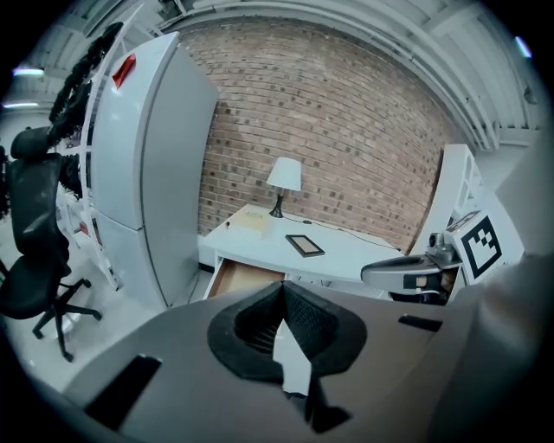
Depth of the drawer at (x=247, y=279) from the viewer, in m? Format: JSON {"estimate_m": 0.577}
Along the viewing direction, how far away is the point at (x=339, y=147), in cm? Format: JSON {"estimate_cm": 82.9}
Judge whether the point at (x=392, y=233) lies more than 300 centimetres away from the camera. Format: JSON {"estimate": false}
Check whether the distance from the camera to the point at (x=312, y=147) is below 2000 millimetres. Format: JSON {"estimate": true}
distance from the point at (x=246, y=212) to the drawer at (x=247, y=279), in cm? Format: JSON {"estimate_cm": 32.9}
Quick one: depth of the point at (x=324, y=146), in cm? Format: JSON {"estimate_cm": 83.1}
